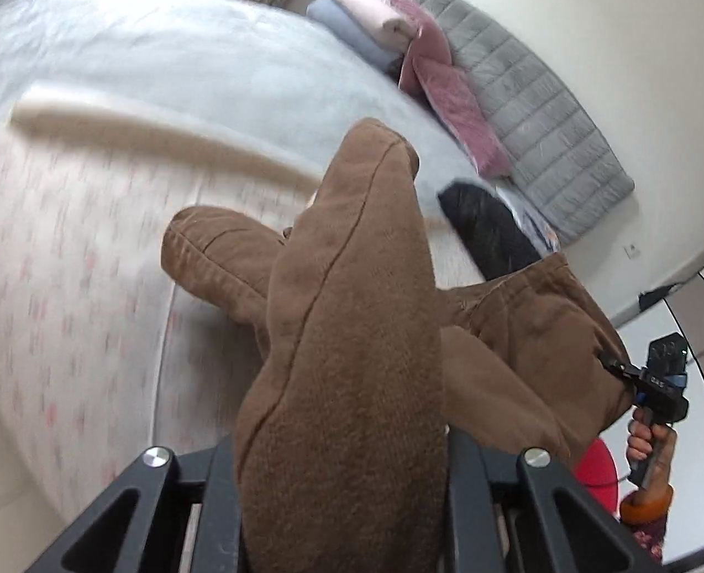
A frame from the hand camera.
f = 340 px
Measured in 3D, the distance from the surface at <424, 55> to the surface at <562, 180> is 0.99 meters.
Of the surface at <562, 180> and the surface at <321, 387>, the more distant from the viewpoint is the surface at <562, 180>.
Along the camera's viewing axis, the surface at <445, 465> is 0.07 meters out.
From where the picture was taken, the surface at <423, 116> is about 1.24 meters away.
The surface at <424, 55> sits 1.35 meters from the camera.
From the surface at <321, 387> to the surface at <423, 116> it is 1.40 meters.
The camera sees the surface at <615, 317> at a depth of 1.74 meters.
A string stretched from the surface at <445, 465> to the surface at <290, 302> would measure 0.06 meters.
